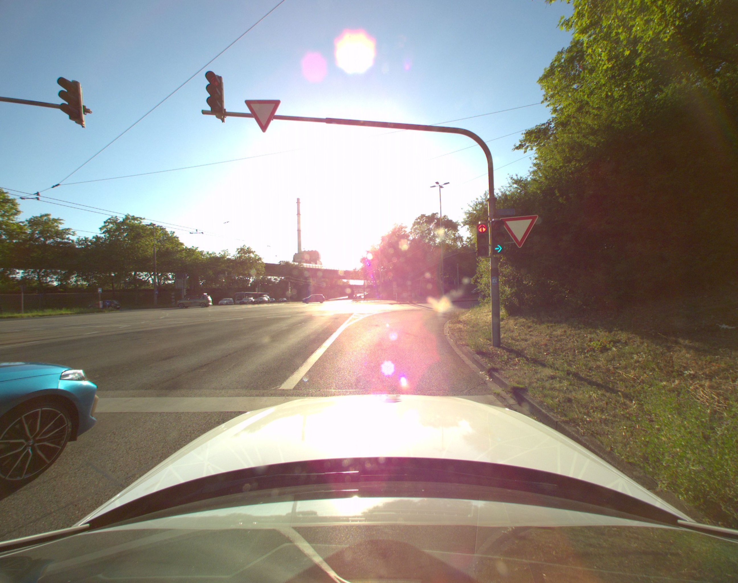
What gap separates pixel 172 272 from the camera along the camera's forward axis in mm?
57729

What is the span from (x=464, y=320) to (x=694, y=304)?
6972mm

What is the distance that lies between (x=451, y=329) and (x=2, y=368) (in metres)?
9.58

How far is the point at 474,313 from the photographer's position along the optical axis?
14.7m

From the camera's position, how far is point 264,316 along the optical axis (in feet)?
62.7

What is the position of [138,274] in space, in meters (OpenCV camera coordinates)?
(-46.19, -2.91, 54.17)

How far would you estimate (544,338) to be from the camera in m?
6.74

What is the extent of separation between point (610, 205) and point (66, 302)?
88232 mm

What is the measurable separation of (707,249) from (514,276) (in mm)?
4569

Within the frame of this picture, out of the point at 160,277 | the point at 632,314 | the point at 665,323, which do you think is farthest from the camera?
the point at 160,277

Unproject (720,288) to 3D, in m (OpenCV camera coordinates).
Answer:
(6.97, -0.03, 5.56)

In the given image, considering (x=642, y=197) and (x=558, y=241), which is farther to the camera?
(x=558, y=241)

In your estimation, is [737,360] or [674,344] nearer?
[737,360]

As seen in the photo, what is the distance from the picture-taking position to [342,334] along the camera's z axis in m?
9.99

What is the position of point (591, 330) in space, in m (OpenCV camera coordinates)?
(4.85, 0.91, 6.16)

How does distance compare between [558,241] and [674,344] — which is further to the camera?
[558,241]

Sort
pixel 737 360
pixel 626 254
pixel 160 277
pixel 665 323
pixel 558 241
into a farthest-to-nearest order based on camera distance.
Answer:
pixel 160 277 → pixel 558 241 → pixel 626 254 → pixel 665 323 → pixel 737 360

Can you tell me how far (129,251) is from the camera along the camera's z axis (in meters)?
53.5

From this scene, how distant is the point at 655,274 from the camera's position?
582 centimetres

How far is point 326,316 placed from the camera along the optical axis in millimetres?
17698

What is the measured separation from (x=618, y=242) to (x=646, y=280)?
1.26 m

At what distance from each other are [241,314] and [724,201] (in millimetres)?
25070

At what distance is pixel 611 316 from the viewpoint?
6404 mm
